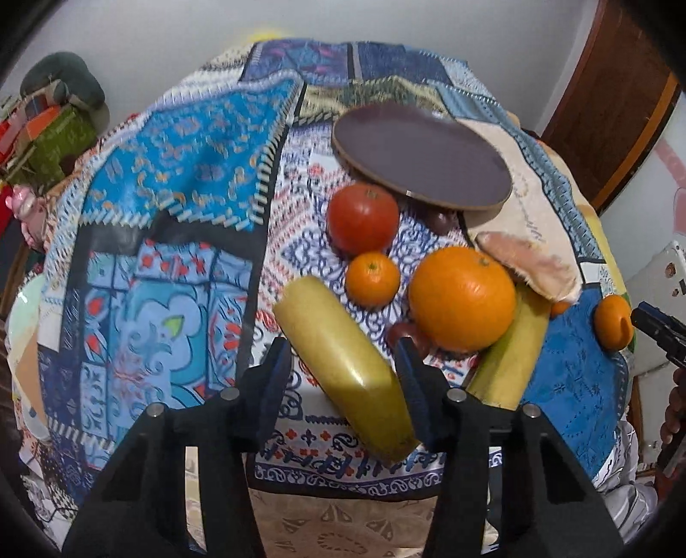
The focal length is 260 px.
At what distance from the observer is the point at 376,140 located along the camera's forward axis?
24.7 centimetres

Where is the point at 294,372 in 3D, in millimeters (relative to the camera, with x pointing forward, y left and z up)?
(130, 26, -50)

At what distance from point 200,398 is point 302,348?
7.5 cm

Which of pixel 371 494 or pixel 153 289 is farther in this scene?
pixel 153 289

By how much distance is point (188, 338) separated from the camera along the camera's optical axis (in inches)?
5.52

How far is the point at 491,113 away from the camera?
1.266 ft

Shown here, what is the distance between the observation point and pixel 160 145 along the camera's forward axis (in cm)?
19.6

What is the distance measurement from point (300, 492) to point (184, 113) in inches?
15.54

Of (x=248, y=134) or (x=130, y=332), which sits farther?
(x=248, y=134)

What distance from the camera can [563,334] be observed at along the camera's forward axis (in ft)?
0.551

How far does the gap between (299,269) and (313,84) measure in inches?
13.41

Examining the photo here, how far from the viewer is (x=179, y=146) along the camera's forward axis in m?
0.203

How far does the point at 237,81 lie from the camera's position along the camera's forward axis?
314mm

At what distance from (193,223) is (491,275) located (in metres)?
0.204

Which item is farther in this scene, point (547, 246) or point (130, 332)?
point (547, 246)

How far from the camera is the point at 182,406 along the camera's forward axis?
0.125m

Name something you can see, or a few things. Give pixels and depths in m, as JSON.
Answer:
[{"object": "dark purple plate", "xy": [420, 157], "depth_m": 0.245}, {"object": "small mandarin", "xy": [372, 279], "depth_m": 0.153}, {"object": "yellow-green banana", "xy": [343, 365], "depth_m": 0.117}, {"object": "tomato", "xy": [362, 217], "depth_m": 0.157}]

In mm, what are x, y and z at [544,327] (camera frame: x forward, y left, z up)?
(137, -134, -34)
